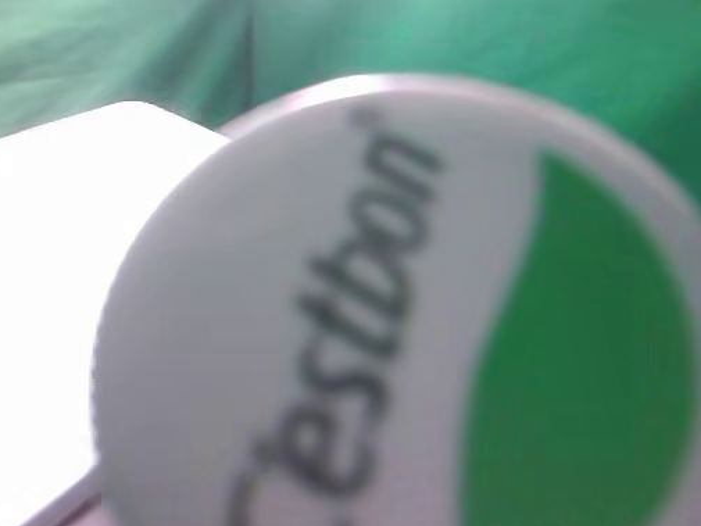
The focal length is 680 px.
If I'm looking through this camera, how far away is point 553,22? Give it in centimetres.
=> 59.7 centimetres
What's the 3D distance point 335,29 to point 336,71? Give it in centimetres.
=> 4.3 centimetres
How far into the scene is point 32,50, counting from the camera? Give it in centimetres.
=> 56.4 centimetres
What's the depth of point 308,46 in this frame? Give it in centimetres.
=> 76.1 centimetres
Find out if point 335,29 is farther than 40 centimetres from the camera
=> Yes
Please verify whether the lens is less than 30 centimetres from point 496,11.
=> No
